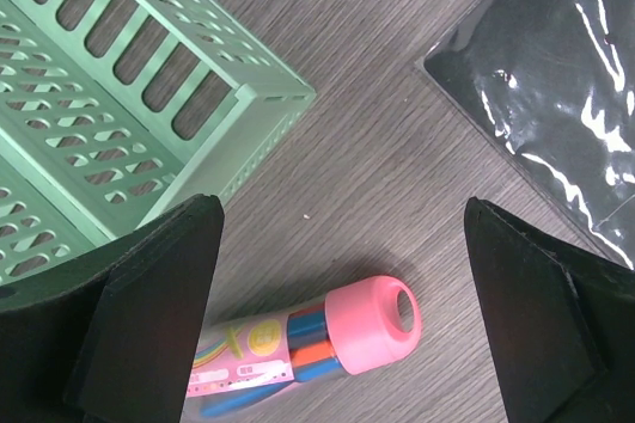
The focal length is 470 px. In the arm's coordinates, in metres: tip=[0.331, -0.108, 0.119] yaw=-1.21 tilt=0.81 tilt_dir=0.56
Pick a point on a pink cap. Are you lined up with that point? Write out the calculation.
Pink cap: at (368, 336)
Where the gripper would land if lowered straight down: (383, 169)
Error right in the picture ≈ -0.001 m
Error up in the picture ≈ -0.074 m
Picture right, in the arm's axes = (cos(yaw), sin(yaw)) = (cos(-1.21), sin(-1.21)) = (0.353, -0.936)
Picture up, in the arm's axes = (-sin(yaw), cos(yaw)) = (0.936, 0.353)
Move = error right × picture right + error up × picture up = -0.001 × (0.353, -0.936) + (-0.074) × (0.936, 0.353) = (-0.070, -0.025) m
Target = tip + move = (0.331, -0.108) + (-0.070, -0.025) = (0.261, -0.133) m
Length of the move = √((-0.070)² + (-0.025)²) = 0.074 m
Lined up (within 0.02 m)? 0.074 ≥ 0.02, so no
